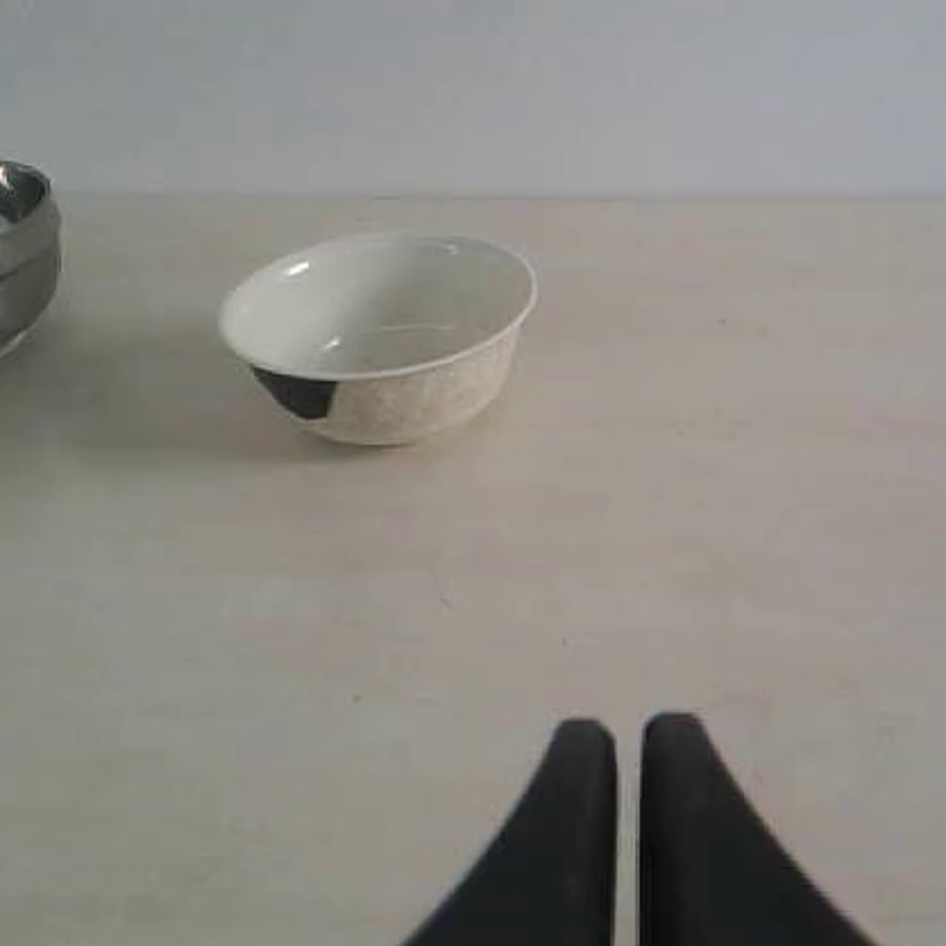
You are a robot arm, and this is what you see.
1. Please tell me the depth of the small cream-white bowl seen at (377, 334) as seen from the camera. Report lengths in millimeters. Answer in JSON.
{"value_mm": 503}
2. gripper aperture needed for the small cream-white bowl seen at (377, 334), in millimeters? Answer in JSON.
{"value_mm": 111}
